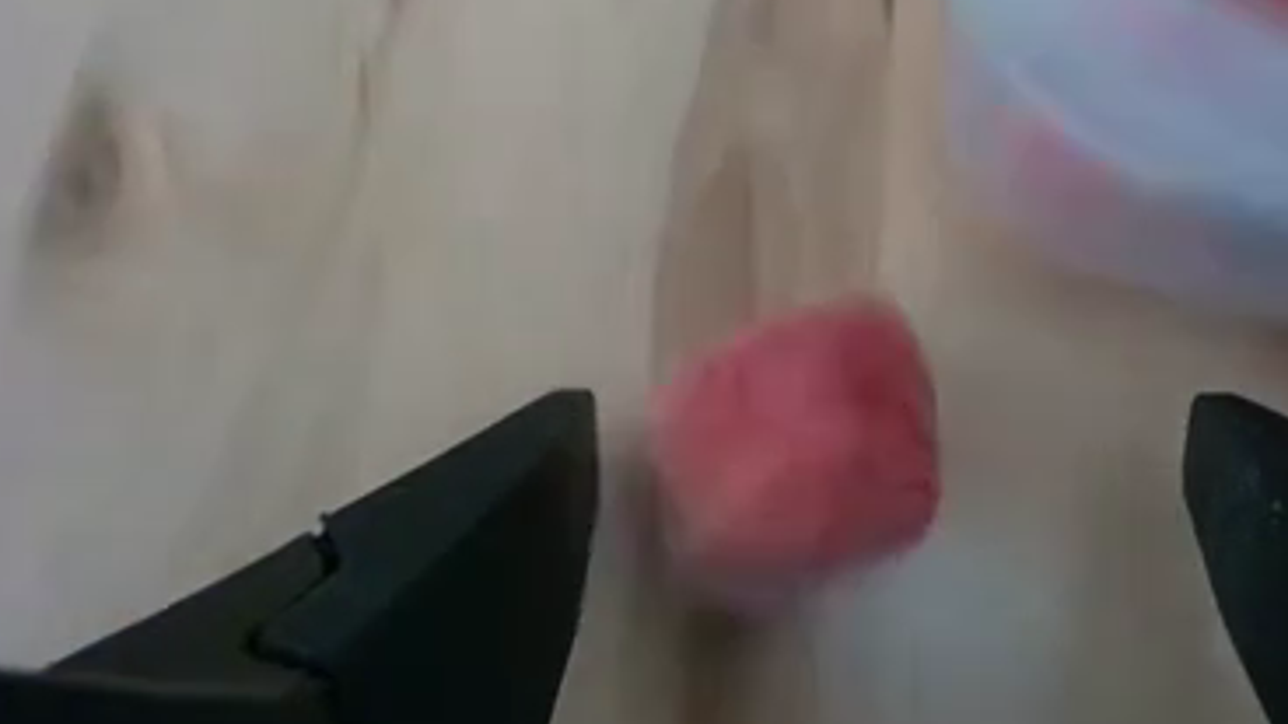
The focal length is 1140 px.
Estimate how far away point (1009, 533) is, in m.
0.116
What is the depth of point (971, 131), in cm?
12.9
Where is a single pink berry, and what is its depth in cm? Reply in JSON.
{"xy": [792, 452], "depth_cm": 9.5}
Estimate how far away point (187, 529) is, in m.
0.108
